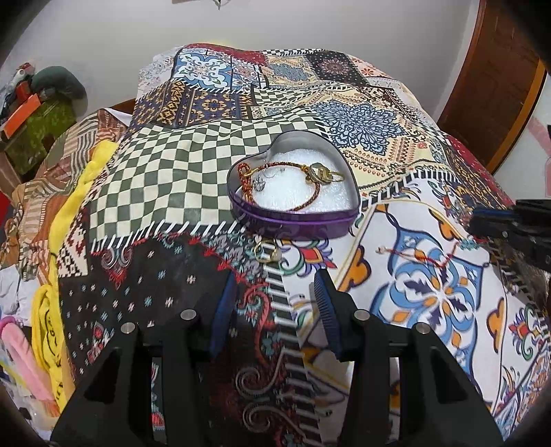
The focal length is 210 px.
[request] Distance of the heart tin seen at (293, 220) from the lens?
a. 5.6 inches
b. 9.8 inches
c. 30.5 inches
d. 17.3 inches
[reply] a
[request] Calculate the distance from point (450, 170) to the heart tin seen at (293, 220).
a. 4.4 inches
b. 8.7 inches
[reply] b
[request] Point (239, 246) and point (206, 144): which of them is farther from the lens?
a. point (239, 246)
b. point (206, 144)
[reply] b
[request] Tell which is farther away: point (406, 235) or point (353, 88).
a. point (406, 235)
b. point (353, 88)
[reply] b
